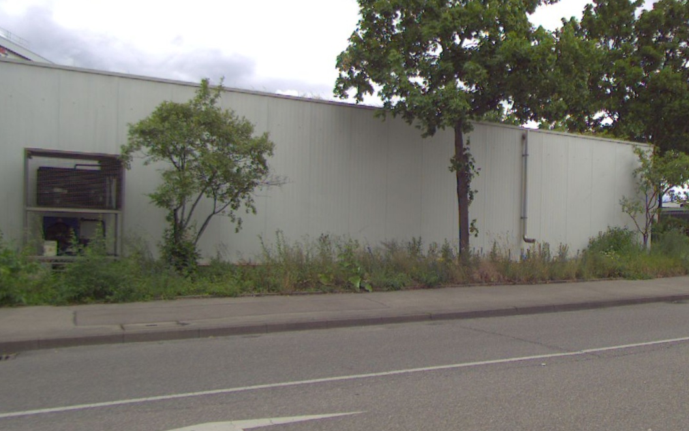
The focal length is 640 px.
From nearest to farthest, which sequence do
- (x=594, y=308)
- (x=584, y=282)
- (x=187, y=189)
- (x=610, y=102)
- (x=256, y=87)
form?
1. (x=594, y=308)
2. (x=187, y=189)
3. (x=584, y=282)
4. (x=256, y=87)
5. (x=610, y=102)

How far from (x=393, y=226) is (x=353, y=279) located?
182 inches

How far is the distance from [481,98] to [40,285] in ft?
33.3

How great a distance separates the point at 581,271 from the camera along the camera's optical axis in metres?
17.3

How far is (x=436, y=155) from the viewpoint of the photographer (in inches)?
749

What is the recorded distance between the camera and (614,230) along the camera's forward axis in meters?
21.4

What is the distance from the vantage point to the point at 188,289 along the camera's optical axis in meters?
12.7

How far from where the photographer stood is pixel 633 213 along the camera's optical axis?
886 inches

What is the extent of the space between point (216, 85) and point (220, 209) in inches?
134

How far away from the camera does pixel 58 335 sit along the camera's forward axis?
918 centimetres

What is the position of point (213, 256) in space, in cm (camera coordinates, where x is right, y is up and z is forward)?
(-296, -92, 1547)

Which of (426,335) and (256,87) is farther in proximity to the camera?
(256,87)

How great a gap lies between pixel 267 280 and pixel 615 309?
710 centimetres

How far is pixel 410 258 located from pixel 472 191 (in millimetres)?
4526

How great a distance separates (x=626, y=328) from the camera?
9842 mm

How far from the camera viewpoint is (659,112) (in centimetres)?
2420

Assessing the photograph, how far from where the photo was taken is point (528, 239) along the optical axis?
2054 centimetres

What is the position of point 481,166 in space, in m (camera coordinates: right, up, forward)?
(4.29, 1.49, 19.68)

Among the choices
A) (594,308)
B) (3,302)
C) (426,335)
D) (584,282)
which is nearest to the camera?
(426,335)

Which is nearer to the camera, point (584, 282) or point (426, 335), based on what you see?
point (426, 335)

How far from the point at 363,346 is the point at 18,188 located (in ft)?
26.6

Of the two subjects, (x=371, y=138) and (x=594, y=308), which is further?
(x=371, y=138)

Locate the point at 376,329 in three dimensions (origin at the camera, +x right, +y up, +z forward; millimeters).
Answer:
(505, -1674, 9801)
